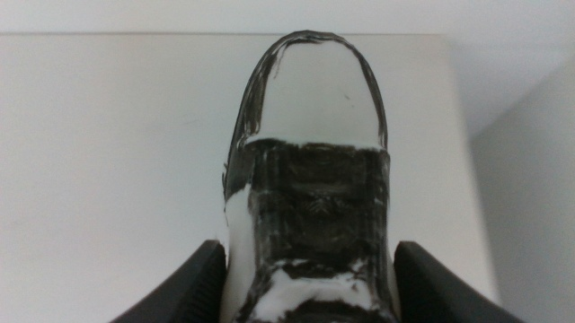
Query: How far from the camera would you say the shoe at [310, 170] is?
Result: Approximately 9.4cm
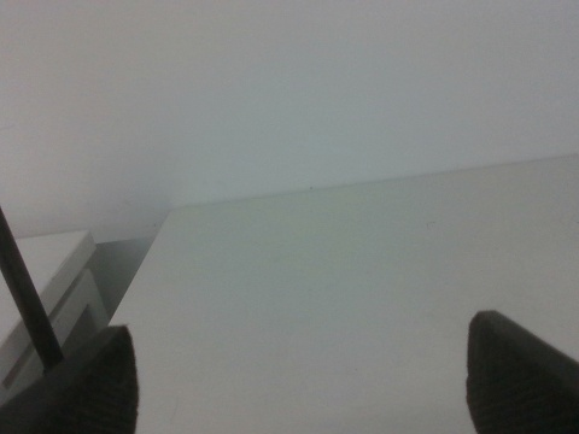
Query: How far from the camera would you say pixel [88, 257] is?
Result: Approximately 65.2cm
